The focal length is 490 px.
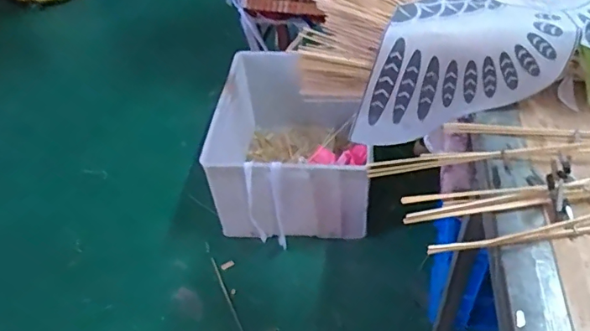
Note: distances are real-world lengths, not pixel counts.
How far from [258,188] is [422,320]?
52.4cm

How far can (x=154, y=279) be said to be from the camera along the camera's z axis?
52.23 inches

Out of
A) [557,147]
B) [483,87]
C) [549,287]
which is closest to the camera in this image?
[549,287]

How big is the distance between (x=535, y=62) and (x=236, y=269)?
0.928m

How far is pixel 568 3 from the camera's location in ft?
2.145

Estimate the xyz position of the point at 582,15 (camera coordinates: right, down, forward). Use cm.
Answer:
(37.9, -19.9, 62.1)

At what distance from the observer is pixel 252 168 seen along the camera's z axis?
119.0 centimetres

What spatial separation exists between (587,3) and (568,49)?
0.097 meters

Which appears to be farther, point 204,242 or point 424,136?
point 204,242

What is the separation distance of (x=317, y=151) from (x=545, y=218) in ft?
3.253

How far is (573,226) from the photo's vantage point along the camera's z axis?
0.485 metres

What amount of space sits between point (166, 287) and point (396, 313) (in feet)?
1.951

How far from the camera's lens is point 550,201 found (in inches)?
20.27

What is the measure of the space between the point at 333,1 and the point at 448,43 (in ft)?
0.633

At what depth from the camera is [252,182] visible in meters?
1.222

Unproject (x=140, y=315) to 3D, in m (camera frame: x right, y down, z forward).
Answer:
(-0.380, 0.380, 1.267)

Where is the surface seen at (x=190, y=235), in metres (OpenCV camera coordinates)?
(-0.274, 0.195, 1.369)

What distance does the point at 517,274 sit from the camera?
0.456 m

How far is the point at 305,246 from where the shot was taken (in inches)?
52.82

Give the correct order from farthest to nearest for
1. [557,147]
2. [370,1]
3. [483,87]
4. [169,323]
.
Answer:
[169,323] > [370,1] > [483,87] > [557,147]

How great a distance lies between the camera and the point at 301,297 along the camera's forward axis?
49.43 inches

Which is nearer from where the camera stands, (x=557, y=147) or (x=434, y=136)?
(x=557, y=147)

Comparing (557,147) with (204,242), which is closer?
(557,147)
